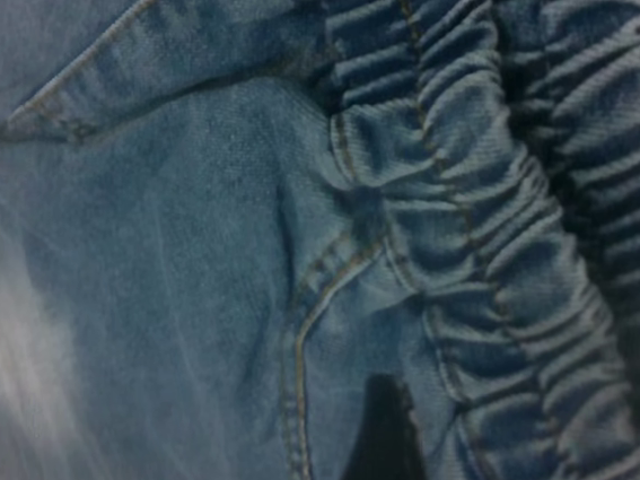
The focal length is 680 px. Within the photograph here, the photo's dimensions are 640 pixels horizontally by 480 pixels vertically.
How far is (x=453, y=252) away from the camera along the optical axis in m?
0.14

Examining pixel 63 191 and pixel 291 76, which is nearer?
pixel 291 76

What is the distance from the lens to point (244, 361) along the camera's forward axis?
0.646ft

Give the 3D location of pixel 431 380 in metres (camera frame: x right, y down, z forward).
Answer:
(0.024, 0.030, 0.150)

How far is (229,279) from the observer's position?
0.634 ft

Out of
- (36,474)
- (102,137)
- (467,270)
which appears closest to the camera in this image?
(467,270)

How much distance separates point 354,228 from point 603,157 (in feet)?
0.18

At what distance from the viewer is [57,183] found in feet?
0.81

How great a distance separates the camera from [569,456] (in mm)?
130

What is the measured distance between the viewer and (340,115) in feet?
0.48

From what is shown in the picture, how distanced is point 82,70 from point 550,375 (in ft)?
0.51

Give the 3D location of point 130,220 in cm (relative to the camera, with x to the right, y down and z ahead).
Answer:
(-6.2, -0.6, 22.3)

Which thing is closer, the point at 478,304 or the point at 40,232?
the point at 478,304

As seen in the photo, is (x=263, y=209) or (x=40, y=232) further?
(x=40, y=232)

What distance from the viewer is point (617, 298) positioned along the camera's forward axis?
0.12m

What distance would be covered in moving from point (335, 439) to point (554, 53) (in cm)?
11.0

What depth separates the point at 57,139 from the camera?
23.6cm

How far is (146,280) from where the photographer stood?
22.7 cm

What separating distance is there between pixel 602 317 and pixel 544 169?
2.8 centimetres

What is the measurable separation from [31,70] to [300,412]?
0.481ft

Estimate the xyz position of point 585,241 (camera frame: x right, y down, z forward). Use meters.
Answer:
(0.048, 0.000, 0.127)

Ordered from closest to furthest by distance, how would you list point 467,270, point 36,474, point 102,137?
point 467,270 < point 102,137 < point 36,474

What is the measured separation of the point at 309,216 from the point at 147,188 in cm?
7.0
